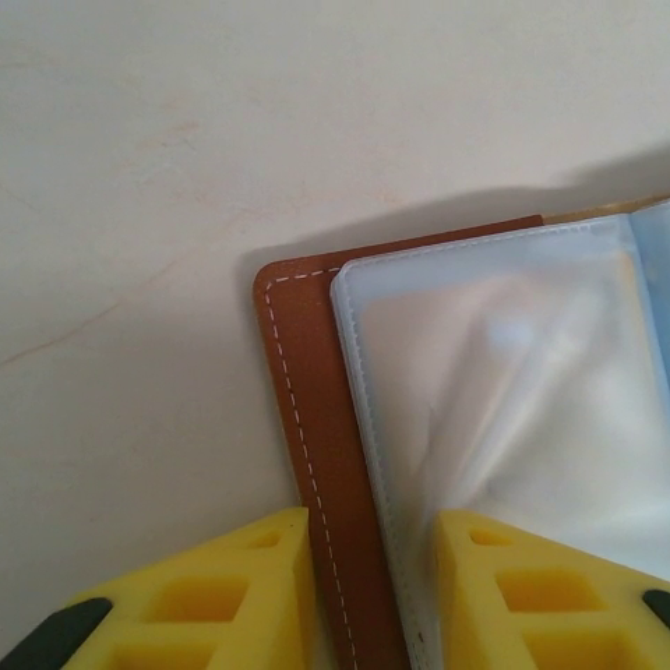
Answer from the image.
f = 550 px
In which lateral direction, left or right, does the brown cover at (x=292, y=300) sit relative to the gripper?
Answer: Left.
Depth of the brown cover from the viewer? Roughly is fine. Say it as you would aloud.
Answer: Ninety-five millimetres.
Using the camera on my hand, how far up or down is the brown cover from where I point? Roughly is fine. Say it as you would aloud.
Answer: Up: thirty-six millimetres.
